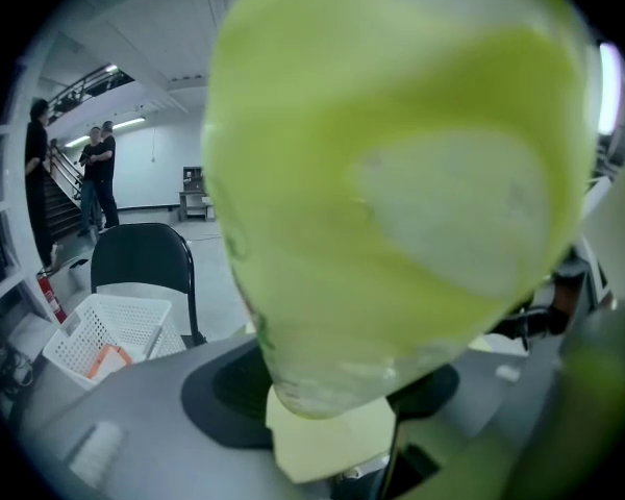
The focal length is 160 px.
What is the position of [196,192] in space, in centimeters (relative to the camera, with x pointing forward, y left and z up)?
(310.9, 269.9, 134.3)

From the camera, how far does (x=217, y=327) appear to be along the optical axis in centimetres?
94.4

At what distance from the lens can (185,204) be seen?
3198 millimetres

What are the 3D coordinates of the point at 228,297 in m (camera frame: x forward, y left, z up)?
(1.244, 0.725, -0.404)

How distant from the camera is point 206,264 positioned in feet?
5.508

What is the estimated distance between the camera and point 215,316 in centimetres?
103.1

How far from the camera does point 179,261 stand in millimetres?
372

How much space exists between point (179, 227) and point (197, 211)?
80.1 cm

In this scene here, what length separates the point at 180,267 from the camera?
1.218ft

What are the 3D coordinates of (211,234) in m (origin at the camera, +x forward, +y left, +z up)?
(2.550, 1.785, 0.273)

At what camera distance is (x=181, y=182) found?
3.009 metres

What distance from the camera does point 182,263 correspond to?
0.374 metres

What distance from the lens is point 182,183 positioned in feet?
9.931
